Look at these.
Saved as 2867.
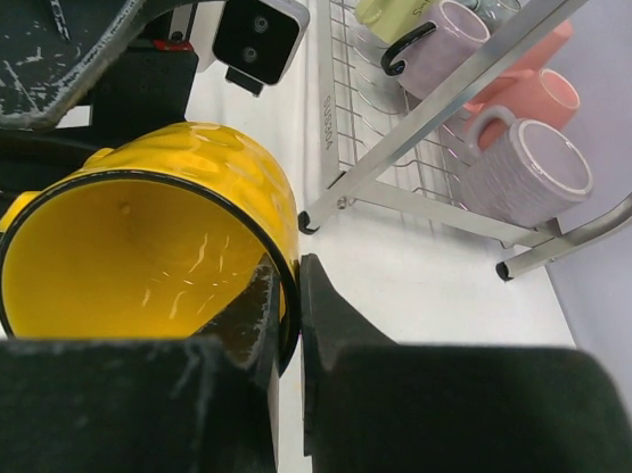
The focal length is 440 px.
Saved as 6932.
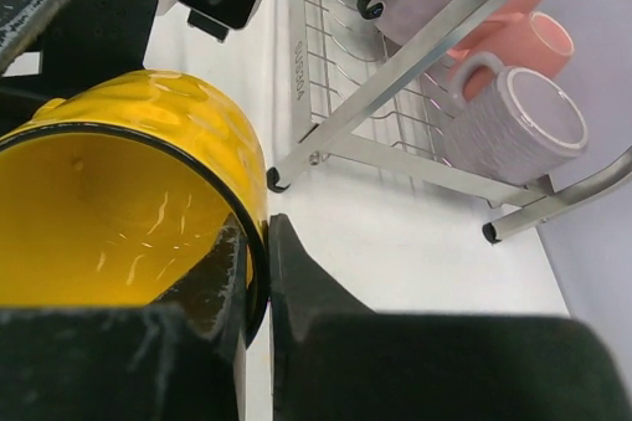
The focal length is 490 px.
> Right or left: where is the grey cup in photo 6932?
right
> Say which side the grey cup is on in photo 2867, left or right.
right
